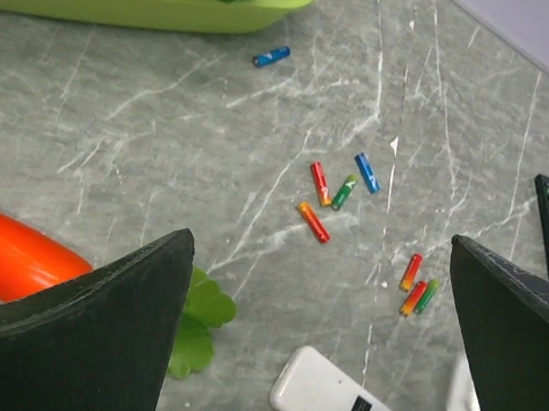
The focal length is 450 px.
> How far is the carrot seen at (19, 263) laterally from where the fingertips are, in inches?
Probably 7.3 in left.
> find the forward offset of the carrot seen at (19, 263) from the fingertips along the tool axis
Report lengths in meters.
It's 0.051 m.
